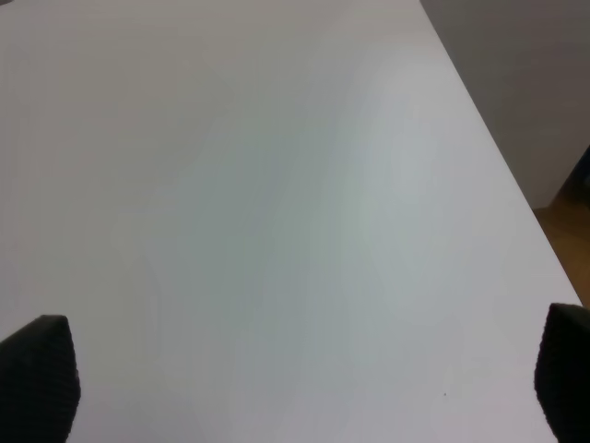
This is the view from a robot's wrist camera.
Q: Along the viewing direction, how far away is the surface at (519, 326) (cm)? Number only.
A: 33.1
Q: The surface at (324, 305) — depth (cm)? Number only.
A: 33.5
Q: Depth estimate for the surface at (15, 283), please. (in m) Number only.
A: 0.333
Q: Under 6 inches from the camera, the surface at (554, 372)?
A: yes
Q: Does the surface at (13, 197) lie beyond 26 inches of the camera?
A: no
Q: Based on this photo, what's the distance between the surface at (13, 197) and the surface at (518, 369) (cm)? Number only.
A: 33.1
